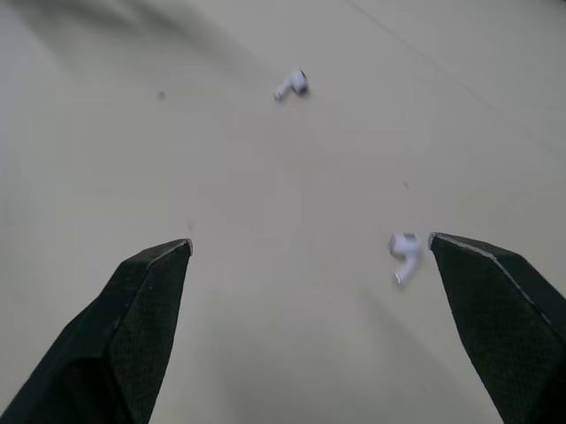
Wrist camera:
<question>Estimate how far from the lens pixel (79, 317) is.
A. 3.1 centimetres
B. 6.2 centimetres</question>
<answer>B. 6.2 centimetres</answer>
<question>Would you say pixel (401, 273) or pixel (118, 279) is farther from the camera?
A. pixel (118, 279)
B. pixel (401, 273)</question>
<answer>B. pixel (401, 273)</answer>
<question>Give me the depth of pixel (379, 234).
A. 19.3 centimetres
B. 9.4 centimetres</question>
<answer>A. 19.3 centimetres</answer>
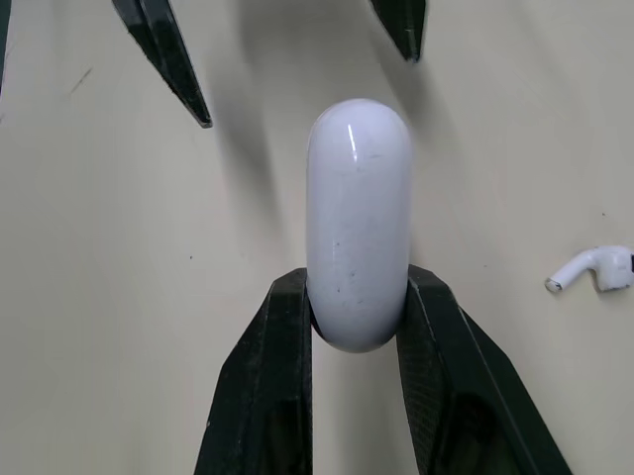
<question>Estimate how far from the lens pixel (473, 381) is.
A. 6.0 centimetres
B. 12.1 centimetres</question>
<answer>A. 6.0 centimetres</answer>
<question>Give me the depth of pixel (340, 131).
A. 2.7 centimetres
B. 7.2 centimetres
C. 4.4 centimetres
D. 1.7 centimetres</question>
<answer>B. 7.2 centimetres</answer>
